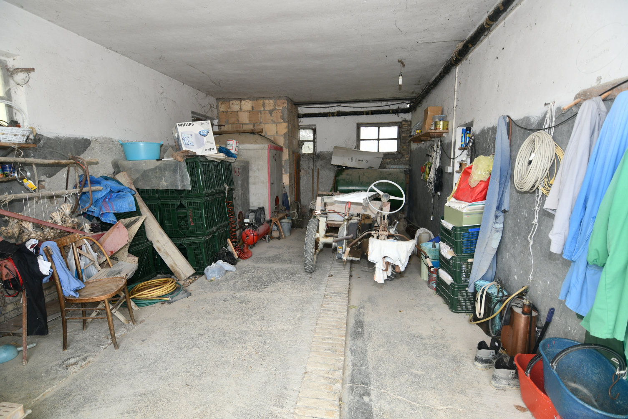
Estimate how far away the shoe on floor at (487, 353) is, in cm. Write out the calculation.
Edge pixels: (491, 337), (481, 370)
True span: about 27.1 cm
Span in the image = sqrt((491 - 481)^2 + (370 - 337)^2) = 34 px
Focal length: about 290 px
Distance from the camera = focal length * true span / span in the image = 290 * 27.1 / 34 = 231.1 cm
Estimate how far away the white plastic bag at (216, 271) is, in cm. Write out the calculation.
Edge pixels: (204, 270), (226, 270)
True span: about 31.5 cm
Span in the image = 226 - 204 = 22 px
Distance from the camera = focal length * true span / span in the image = 290 * 31.5 / 22 = 415.2 cm
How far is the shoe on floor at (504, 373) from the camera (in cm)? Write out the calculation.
Edge pixels: (504, 357), (504, 389)
True span: about 22.7 cm
Span in the image = 389 - 357 = 32 px
Distance from the camera = focal length * true span / span in the image = 290 * 22.7 / 32 = 205.7 cm
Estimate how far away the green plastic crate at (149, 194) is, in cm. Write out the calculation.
Edge pixels: (139, 194), (158, 194)
True span: about 27.9 cm
Span in the image = 158 - 139 = 19 px
Distance from the camera = focal length * true span / span in the image = 290 * 27.9 / 19 = 425.8 cm
